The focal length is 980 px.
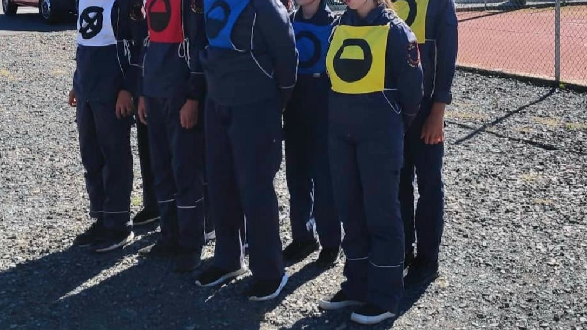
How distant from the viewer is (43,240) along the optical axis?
6.30 m

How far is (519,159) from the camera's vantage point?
826 centimetres

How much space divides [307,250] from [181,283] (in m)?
0.93

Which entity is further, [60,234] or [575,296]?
[60,234]

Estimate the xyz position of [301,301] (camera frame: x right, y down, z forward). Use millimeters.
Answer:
(42, 730, 5254)

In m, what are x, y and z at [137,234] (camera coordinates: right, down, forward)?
(-1.04, 0.46, 6.49)

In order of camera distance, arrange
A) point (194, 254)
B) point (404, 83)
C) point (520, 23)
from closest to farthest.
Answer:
1. point (404, 83)
2. point (194, 254)
3. point (520, 23)

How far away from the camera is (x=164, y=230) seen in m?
6.01

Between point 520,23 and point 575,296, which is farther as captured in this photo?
point 520,23

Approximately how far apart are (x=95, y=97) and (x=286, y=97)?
1419 millimetres

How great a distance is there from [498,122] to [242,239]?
4721mm

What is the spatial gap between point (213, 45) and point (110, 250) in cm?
170

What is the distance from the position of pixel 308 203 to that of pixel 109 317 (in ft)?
5.19

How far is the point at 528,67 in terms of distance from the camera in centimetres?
1280

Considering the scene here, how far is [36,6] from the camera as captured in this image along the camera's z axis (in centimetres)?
1987

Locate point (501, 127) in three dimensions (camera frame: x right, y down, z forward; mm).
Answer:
(2002, -362, 9517)

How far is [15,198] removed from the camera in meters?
7.27

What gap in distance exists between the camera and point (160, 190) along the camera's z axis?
5929mm

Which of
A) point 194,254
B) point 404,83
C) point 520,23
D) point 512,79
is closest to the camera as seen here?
point 404,83

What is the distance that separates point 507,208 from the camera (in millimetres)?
6869

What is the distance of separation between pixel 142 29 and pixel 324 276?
6.03 ft

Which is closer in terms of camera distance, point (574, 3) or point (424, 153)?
point (424, 153)

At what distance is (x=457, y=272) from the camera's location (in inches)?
221
